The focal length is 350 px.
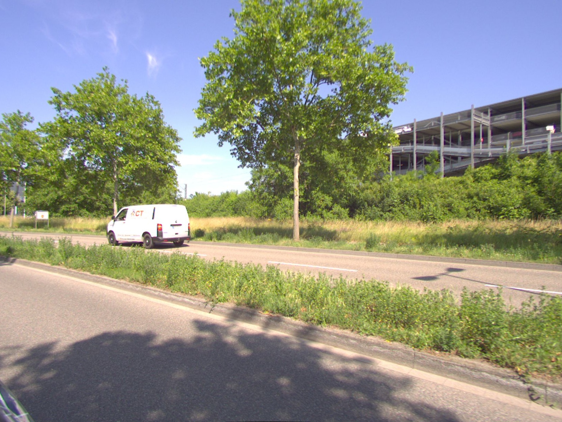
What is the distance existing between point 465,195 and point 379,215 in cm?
823

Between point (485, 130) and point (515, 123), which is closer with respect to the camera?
point (515, 123)

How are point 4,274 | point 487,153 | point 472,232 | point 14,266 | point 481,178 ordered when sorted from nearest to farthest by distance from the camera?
1. point 4,274
2. point 14,266
3. point 472,232
4. point 481,178
5. point 487,153

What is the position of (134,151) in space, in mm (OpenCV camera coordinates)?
(-10696, -4243, 25226)

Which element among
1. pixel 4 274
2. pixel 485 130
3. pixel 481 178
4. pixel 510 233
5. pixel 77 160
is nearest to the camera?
pixel 4 274

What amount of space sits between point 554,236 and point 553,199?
34.5ft

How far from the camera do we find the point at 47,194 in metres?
46.2

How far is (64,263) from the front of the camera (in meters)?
9.20

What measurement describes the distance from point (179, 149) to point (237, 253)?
47.5 ft

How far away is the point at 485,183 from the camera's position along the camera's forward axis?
1238 inches

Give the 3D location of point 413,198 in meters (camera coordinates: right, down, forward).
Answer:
(13.60, -1.19, 36.37)

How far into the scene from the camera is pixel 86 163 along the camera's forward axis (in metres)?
27.3

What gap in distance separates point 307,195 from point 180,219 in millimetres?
23864

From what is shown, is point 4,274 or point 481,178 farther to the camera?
point 481,178

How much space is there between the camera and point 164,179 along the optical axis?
25457 millimetres

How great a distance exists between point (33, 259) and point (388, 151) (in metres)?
16.0

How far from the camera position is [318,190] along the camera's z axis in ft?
117

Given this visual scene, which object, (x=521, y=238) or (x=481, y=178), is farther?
(x=481, y=178)

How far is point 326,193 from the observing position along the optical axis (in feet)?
116

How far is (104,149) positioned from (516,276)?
24154 mm

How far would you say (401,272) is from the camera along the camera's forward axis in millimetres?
8868

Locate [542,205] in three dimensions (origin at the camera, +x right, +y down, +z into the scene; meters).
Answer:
(17.32, -0.34, 23.79)

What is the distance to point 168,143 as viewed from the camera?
25.4 meters
